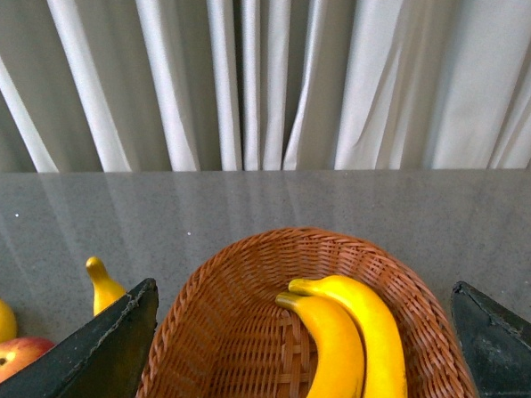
If this photo were flipped top-to-bottom, would the apple at (11, 356) be to the left or right of the banana at (385, 392)?
A: right
B: left
B
If you stuck a marker halfway between the banana at (385, 392) and the apple at (11, 356), which side of the marker would the apple at (11, 356) be on, right or left?
A: left
B: right
A
